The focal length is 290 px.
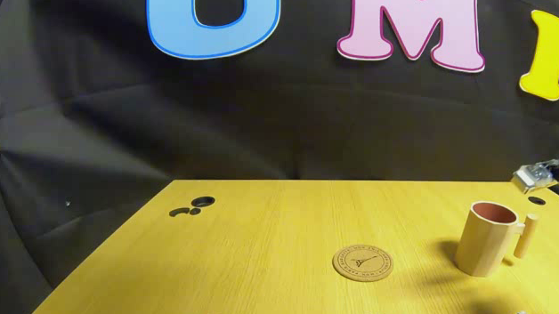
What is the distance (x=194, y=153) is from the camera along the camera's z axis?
68.5 centimetres

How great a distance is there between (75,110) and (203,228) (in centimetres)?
48.3

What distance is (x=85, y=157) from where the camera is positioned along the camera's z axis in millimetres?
606

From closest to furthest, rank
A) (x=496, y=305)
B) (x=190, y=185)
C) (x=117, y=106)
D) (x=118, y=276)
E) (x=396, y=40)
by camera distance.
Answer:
(x=496, y=305) < (x=118, y=276) < (x=396, y=40) < (x=117, y=106) < (x=190, y=185)

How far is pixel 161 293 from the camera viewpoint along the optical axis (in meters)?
0.324

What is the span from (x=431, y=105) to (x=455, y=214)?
0.940 feet

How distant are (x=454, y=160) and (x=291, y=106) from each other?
0.443 metres

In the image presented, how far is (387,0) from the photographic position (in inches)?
19.42

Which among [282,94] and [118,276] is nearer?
[118,276]

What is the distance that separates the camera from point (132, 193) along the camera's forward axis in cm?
68.5

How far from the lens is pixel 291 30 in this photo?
53.7cm

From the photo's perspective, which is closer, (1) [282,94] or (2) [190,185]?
(1) [282,94]

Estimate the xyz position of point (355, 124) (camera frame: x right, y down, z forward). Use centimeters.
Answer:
(17.1, -8.6, 62.9)

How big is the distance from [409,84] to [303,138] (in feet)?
0.927

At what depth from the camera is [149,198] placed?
28.03 inches

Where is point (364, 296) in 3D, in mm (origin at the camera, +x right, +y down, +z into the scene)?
(110, 203, 316)

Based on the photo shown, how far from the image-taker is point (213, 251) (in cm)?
43.4

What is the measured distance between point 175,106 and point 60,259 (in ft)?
1.734

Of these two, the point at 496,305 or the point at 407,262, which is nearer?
the point at 496,305

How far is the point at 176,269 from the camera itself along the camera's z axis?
0.380m

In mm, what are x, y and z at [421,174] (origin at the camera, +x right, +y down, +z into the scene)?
(363, 42, 666)

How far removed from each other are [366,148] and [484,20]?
1.633ft

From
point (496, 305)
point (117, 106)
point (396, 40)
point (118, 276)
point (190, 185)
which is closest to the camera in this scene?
point (496, 305)
